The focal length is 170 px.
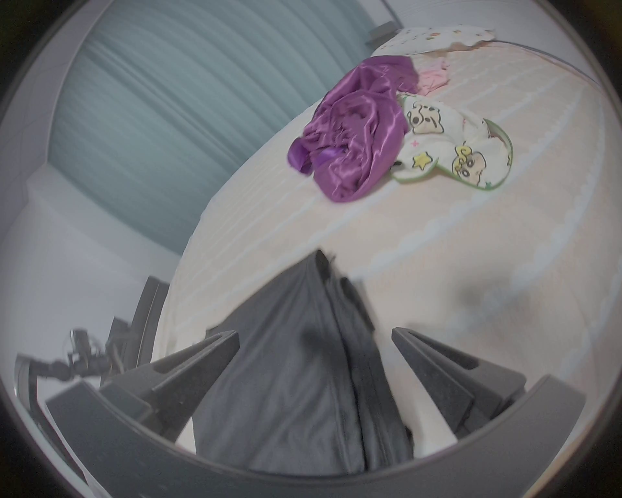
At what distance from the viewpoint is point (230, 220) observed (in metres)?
0.498

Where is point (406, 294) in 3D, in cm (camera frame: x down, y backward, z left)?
(3.5, -11.9, -7.6)

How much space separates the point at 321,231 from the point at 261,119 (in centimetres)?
143.6

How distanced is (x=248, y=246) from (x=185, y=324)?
0.291 m

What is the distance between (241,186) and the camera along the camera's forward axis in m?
0.672

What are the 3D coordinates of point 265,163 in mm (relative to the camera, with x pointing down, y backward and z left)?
(-349, -622, 182)

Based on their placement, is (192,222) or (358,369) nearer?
(358,369)

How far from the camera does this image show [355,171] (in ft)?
0.593

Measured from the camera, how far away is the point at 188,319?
359mm

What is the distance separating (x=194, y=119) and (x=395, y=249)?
5.556ft

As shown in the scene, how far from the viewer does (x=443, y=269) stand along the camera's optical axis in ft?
0.357

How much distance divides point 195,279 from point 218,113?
134.9 centimetres

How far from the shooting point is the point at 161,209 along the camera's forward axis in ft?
4.785

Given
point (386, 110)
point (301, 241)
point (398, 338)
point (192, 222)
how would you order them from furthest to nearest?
point (192, 222) → point (301, 241) → point (386, 110) → point (398, 338)

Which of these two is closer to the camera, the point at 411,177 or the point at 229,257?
the point at 411,177

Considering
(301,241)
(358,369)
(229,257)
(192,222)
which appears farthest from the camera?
(192,222)

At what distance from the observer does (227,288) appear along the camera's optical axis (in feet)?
0.972

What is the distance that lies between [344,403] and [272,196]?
0.385 meters

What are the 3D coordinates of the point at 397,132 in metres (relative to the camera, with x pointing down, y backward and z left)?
(-0.120, -0.139, -0.090)

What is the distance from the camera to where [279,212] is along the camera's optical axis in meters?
0.313

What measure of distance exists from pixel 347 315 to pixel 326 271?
0.052m

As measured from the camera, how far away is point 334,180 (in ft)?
0.691

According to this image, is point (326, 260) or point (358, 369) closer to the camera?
point (358, 369)
